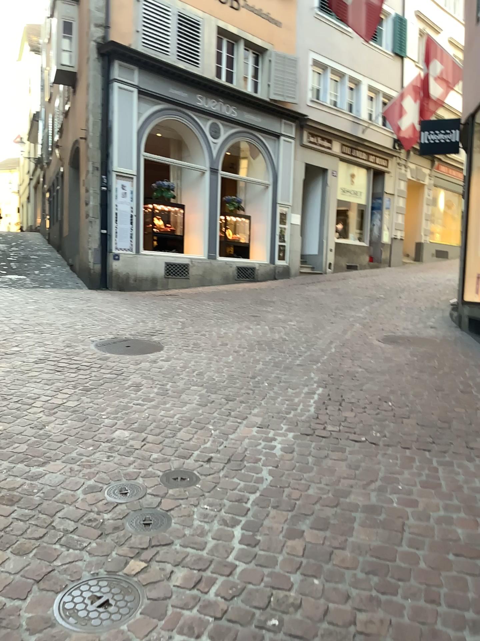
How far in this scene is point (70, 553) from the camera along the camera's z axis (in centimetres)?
208

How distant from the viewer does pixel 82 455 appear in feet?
9.49

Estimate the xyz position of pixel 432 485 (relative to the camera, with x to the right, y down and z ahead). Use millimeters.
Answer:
(958, 852, 2635)

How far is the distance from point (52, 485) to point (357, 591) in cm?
149

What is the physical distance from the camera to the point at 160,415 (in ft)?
11.7

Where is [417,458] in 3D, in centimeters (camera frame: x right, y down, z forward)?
(99, 80, 295)

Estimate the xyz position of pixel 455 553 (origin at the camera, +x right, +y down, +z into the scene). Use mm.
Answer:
(852, 945, 2098)

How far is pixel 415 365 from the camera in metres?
4.96

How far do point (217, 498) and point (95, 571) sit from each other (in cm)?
70

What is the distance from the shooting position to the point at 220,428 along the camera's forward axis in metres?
3.42

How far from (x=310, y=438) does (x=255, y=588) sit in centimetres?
144

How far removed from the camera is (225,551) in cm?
212

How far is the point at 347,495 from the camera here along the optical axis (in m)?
2.55

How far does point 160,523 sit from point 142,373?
7.38 ft

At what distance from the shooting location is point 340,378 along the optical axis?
459 cm

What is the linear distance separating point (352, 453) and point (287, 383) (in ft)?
4.79

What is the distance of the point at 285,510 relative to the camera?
2.42 metres
